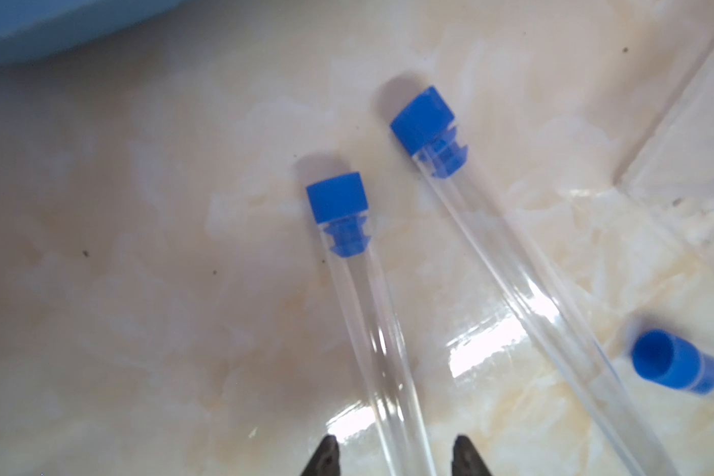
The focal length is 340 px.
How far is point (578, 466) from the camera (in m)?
0.12
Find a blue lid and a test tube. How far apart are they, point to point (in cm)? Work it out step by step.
Blue lid: at (425, 118), depth ≈ 9.1 cm
Test tube: at (543, 306), depth ≈ 11.2 cm
Gap across the image ≈ 6.4 cm
Depth gap = 11.2 - 9.1 = 2.1 cm
Distance = sqrt(gap across the image^2 + depth gap^2) = sqrt(6.4^2 + 2.1^2) = 6.7 cm
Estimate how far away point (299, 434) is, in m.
0.12
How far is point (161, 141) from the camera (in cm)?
9.7
